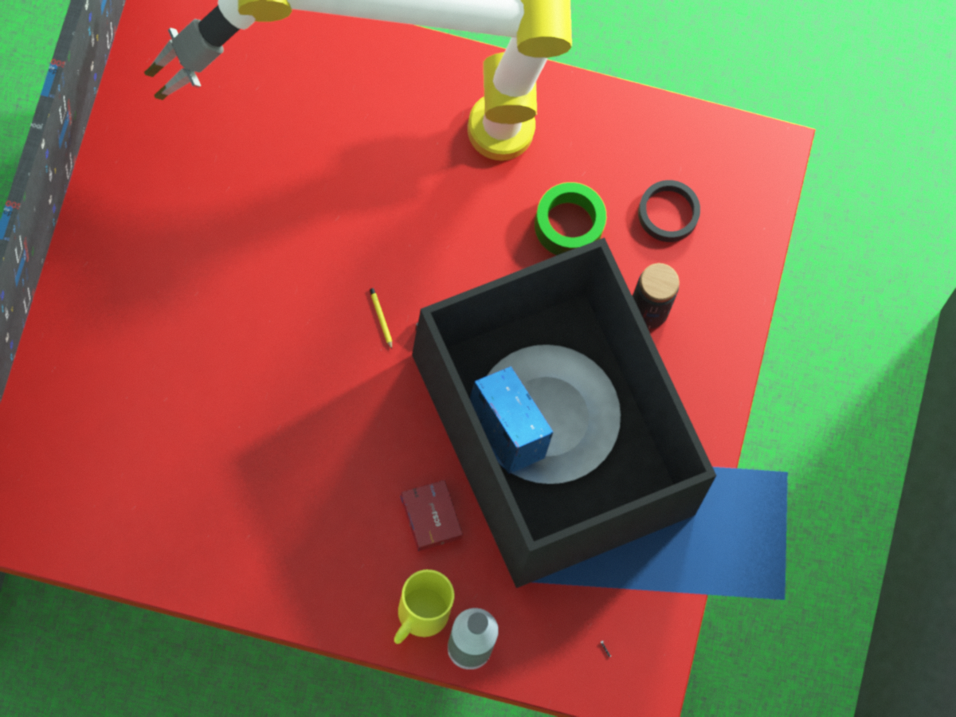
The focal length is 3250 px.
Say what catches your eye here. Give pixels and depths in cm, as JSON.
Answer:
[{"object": "box", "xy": [431, 515], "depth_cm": 490.4}, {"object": "pen", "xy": [381, 317], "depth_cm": 501.4}]

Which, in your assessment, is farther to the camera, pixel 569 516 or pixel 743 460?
pixel 743 460

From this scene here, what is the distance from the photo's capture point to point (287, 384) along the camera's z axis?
4977 millimetres

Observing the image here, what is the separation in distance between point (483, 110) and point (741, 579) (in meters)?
0.840

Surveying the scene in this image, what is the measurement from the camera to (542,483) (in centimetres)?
495.6

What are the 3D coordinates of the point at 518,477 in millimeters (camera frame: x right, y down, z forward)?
(61, 181, 4956)

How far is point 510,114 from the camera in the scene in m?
4.958

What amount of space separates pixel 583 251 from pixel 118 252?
73.4 cm

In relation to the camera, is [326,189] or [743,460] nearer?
[326,189]

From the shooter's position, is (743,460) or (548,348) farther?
(743,460)

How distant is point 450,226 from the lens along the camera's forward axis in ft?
16.660

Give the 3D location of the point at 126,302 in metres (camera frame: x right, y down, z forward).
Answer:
(-0.540, -0.086, 4.998)

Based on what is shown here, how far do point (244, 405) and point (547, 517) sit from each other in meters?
0.493

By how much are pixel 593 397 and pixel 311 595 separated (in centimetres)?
53.2

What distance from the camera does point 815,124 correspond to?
588.8cm

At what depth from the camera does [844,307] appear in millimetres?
5783

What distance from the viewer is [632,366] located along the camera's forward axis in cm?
493.9

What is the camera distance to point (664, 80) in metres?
5.892
